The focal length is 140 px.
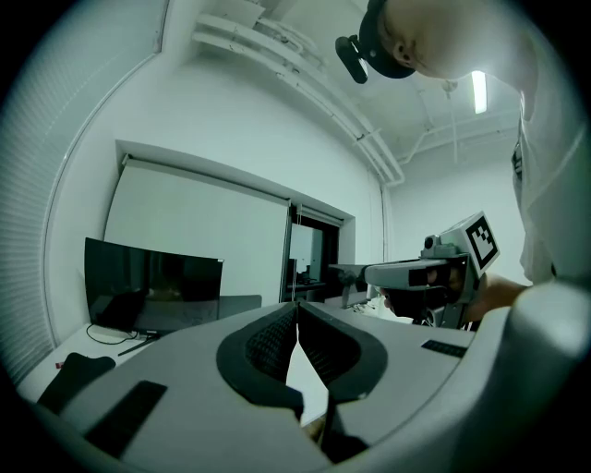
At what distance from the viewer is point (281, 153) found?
1112 mm

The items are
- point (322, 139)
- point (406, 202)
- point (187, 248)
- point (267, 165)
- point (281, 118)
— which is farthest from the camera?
point (406, 202)

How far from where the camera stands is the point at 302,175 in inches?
48.73

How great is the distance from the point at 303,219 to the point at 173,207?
123.5 cm

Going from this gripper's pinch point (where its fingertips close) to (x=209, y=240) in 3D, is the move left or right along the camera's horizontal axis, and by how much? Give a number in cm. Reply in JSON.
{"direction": "left", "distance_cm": 61.4}

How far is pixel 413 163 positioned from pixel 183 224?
388.7 cm

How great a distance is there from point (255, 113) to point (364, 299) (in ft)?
6.95

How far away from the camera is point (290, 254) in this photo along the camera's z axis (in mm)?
1547

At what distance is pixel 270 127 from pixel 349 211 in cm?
127.1

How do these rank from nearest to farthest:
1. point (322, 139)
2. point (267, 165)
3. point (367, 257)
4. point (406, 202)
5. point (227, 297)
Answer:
point (227, 297), point (267, 165), point (322, 139), point (367, 257), point (406, 202)

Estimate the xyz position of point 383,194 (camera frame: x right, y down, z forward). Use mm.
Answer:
(1787, -877, 2558)

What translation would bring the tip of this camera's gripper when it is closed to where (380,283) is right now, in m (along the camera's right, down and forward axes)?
(0.089, 0.001, 0.034)

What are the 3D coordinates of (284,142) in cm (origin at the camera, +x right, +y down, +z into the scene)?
(-11.5, -87.4, 114.9)

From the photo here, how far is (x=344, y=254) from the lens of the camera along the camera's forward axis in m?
1.78

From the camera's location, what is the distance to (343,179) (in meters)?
1.69

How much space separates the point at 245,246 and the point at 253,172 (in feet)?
1.82

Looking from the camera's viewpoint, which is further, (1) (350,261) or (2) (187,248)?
(1) (350,261)

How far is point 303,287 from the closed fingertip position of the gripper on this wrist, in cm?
145.4

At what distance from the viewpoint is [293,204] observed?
1416 millimetres

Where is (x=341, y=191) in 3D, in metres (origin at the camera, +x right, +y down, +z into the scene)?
(0.531, -0.547, 1.603)

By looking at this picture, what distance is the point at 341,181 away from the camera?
1632mm

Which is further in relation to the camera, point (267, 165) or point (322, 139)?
point (322, 139)

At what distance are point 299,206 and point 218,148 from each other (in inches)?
35.50

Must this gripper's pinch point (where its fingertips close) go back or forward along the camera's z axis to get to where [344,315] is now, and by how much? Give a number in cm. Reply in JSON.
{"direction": "back", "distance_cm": 2.9}

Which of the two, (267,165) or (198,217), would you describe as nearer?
(198,217)

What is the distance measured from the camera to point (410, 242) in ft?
7.43

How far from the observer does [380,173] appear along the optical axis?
231.1 cm
